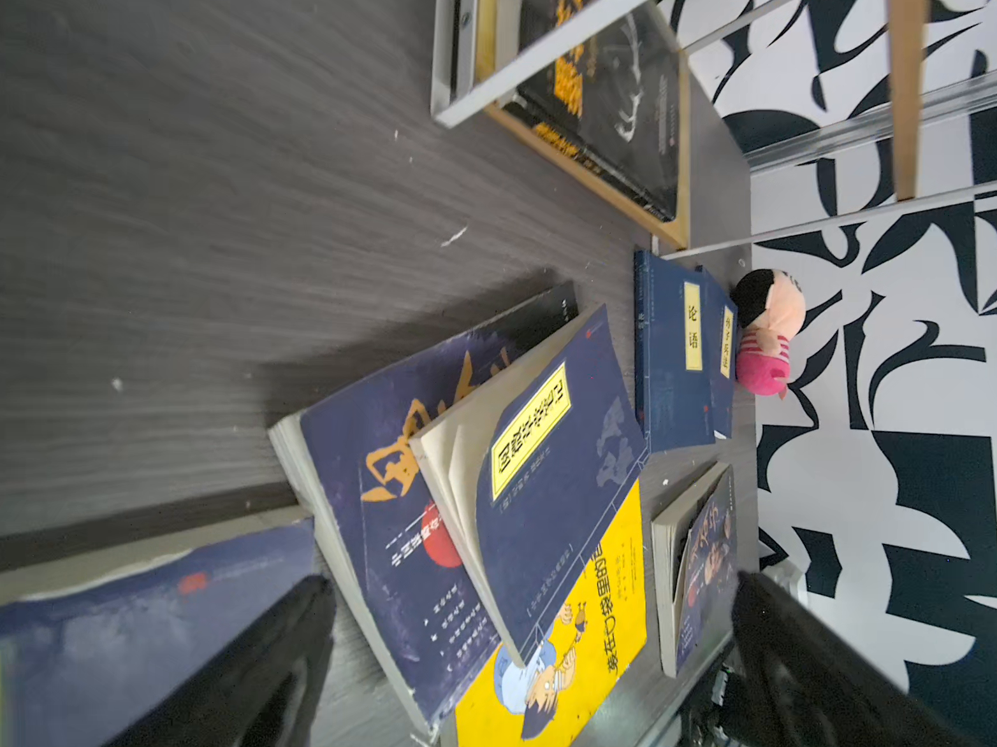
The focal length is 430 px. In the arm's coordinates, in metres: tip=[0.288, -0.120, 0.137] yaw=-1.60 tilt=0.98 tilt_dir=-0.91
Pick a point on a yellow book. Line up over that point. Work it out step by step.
Yellow book: at (526, 709)
Going straight down, the gripper lands at: (308, 516)
Offset right in the image: about 0.137 m
Offset up in the image: about -0.135 m
Image right, in the arm's axes = (cos(yaw), sin(yaw)) = (cos(-1.60), sin(-1.60)) = (-0.029, -1.000)
Image up, in the arm's axes = (-sin(yaw), cos(yaw)) = (1.000, -0.029)
Move = offset right * image right + offset up * image up = 0.137 * (-0.029, -1.000) + (-0.135) * (1.000, -0.029) = (-0.139, -0.133) m
Target = tip + move = (0.288, -0.120) + (-0.139, -0.133) = (0.149, -0.253) m
Distance to move = sqrt((-0.139)^2 + (-0.133)^2) = 0.192 m
Already lined up (within 0.02 m)? 0.192 >= 0.02, so no
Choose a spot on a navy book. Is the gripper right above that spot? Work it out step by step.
Navy book: at (407, 590)
Going straight down, the gripper lands at: (308, 516)
Offset right in the image: about 0.043 m
Offset up in the image: about -0.038 m
Image right, in the arm's axes = (cos(yaw), sin(yaw)) = (cos(-1.60), sin(-1.60)) = (-0.029, -1.000)
Image up, in the arm's axes = (-sin(yaw), cos(yaw)) = (1.000, -0.029)
Move = offset right * image right + offset up * image up = 0.043 * (-0.029, -1.000) + (-0.038) * (1.000, -0.029) = (-0.039, -0.042) m
Target = tip + move = (0.288, -0.120) + (-0.039, -0.042) = (0.249, -0.162) m
Distance to move = sqrt((-0.039)^2 + (-0.042)^2) = 0.057 m
Lined up (within 0.02 m)? 0.057 >= 0.02, so no
